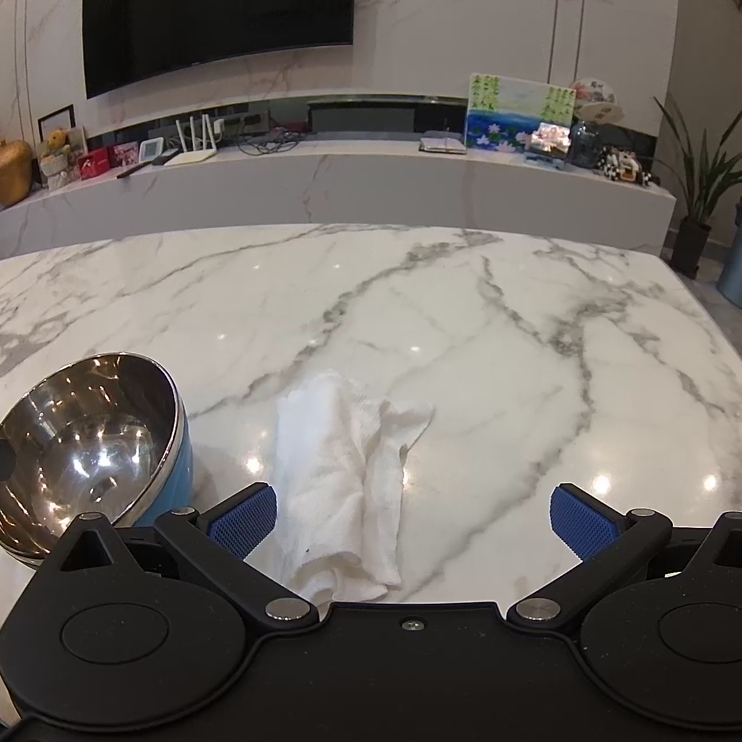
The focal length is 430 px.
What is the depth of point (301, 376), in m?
0.30
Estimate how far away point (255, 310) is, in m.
0.36
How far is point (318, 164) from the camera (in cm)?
125.1
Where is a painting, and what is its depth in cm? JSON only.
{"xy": [507, 109], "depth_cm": 128.3}
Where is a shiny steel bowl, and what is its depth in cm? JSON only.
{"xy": [97, 436], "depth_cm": 19.5}
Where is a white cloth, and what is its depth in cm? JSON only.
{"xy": [342, 444], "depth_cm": 22.1}
